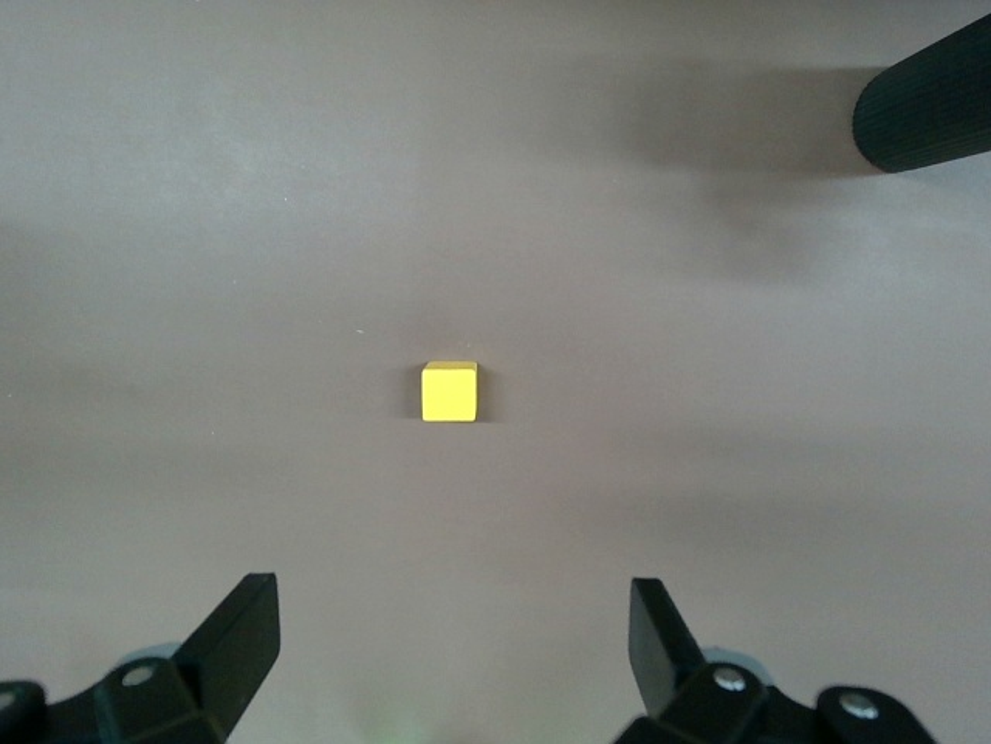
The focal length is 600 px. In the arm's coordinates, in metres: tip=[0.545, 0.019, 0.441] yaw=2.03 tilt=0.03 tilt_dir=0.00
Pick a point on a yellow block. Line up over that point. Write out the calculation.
Yellow block: at (449, 380)
Going straight down, the gripper lands at: (490, 369)
Gap right in the image ≈ -0.037 m
Gap up in the image ≈ -0.002 m
Image right, in the arm's axes = (cos(yaw), sin(yaw)) = (cos(2.03), sin(2.03)) = (-0.443, 0.896)
Image up, in the arm's axes = (-sin(yaw), cos(yaw)) = (-0.896, -0.443)
Move = gap right × image right + gap up × image up = -0.037 × (-0.443, 0.896) + (-0.002) × (-0.896, -0.443) = (0.018, -0.032) m
New position = tip + move = (0.545, 0.019) + (0.018, -0.032) = (0.563, -0.013) m
Distance to move = √(0.018² + (-0.032)²) = 0.037 m
Lined up to begin with (within 0.02 m)? 0.037 ≥ 0.02, so no
